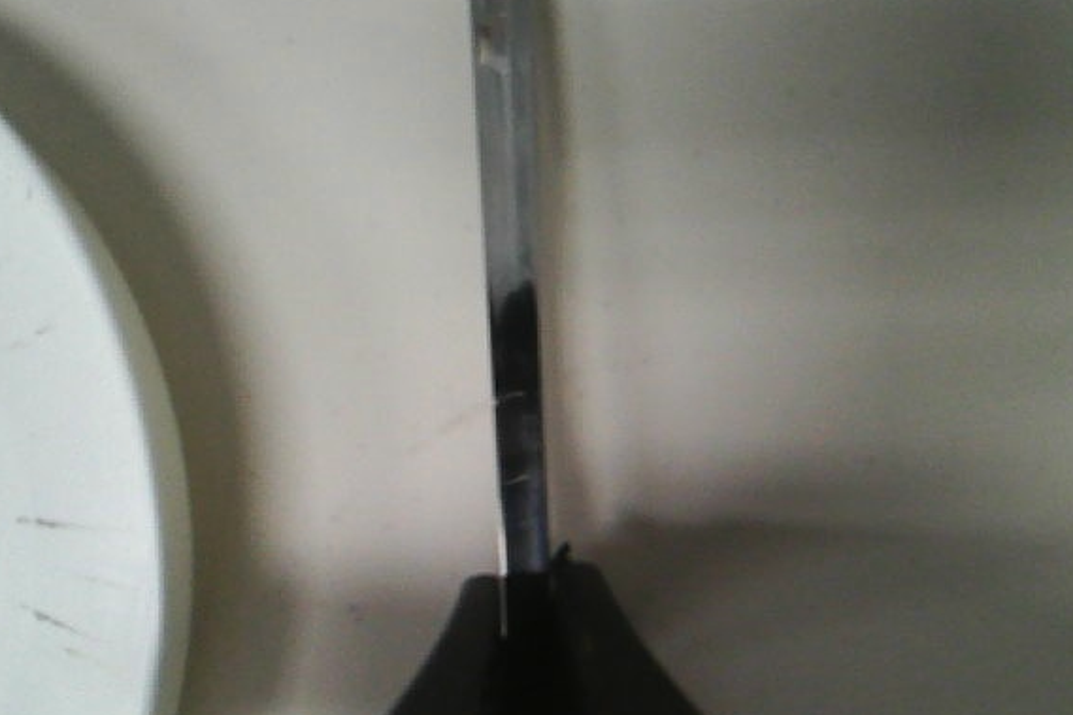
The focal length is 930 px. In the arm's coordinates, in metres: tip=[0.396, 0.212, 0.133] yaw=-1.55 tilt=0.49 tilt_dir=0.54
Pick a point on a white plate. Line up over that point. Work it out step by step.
White plate: at (51, 470)
Spot straight below the gripper: (558, 627)
Offset right in the picture ≈ -0.076 m
Offset up in the picture ≈ 0.023 m
Picture right, in the arm's axes = (cos(yaw), sin(yaw)) = (cos(-1.55), sin(-1.55)) = (0.021, -1.000)
Picture up, in the arm's axes = (-sin(yaw), cos(yaw)) = (1.000, 0.021)
Move = offset right × picture right + offset up × picture up = -0.076 × (0.021, -1.000) + 0.023 × (1.000, 0.021) = (0.021, 0.076) m
New position = tip + move = (0.396, 0.212) + (0.021, 0.076) = (0.417, 0.288) m
Length of the move = √(0.021² + 0.076²) = 0.079 m
Lined up already (within 0.02 m)? 0.079 ≥ 0.02, so no
